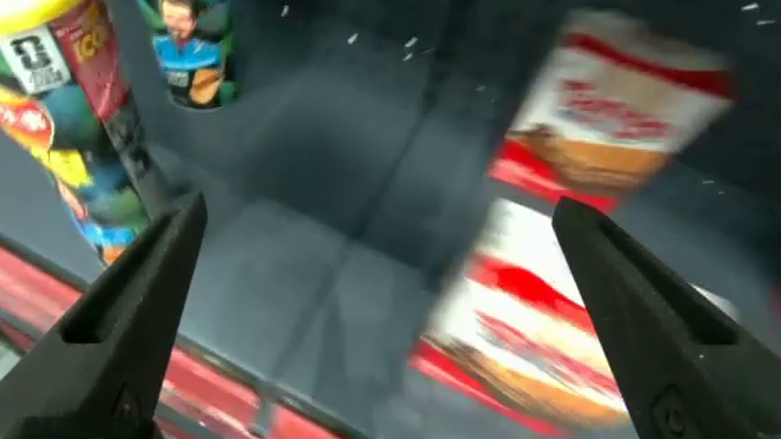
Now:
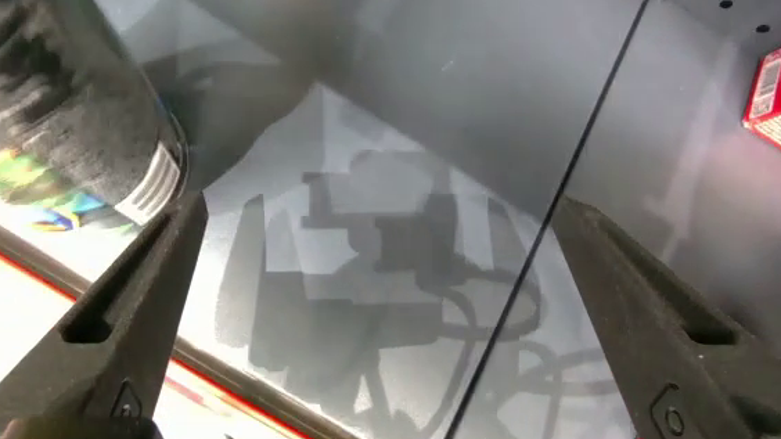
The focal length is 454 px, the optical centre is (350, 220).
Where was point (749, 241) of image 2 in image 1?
hidden
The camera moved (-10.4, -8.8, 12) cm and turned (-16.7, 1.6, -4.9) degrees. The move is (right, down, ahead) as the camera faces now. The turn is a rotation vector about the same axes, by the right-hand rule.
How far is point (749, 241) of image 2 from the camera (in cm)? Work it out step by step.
Same point in image 1: hidden, so can't triangulate
Depth by eye ≈ 24.5 cm
